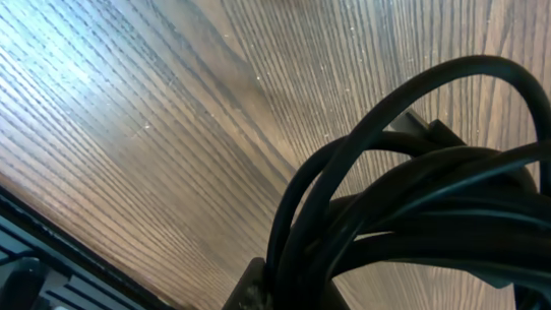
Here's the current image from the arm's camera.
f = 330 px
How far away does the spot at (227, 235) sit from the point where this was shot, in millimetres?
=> 308 millimetres
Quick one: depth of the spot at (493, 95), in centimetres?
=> 23.5 centimetres
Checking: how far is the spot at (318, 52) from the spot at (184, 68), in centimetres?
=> 8.2 centimetres
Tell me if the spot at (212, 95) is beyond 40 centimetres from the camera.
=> No
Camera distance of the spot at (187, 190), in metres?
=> 0.267 metres
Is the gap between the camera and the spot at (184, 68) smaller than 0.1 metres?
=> No
